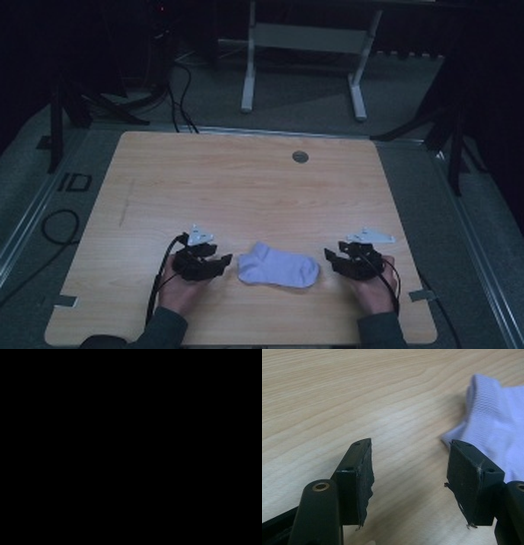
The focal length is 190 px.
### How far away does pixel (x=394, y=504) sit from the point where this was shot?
approximately 113 millimeters

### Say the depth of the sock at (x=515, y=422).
approximately 161 millimeters

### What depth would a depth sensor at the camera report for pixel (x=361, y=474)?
approximately 76 millimeters

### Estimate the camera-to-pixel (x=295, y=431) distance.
approximately 123 millimeters

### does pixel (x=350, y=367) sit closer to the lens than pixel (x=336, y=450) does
no

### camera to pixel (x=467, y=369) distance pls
approximately 189 millimeters

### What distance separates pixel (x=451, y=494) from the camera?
approximately 123 millimeters

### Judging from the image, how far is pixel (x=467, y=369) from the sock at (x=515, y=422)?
approximately 70 millimeters

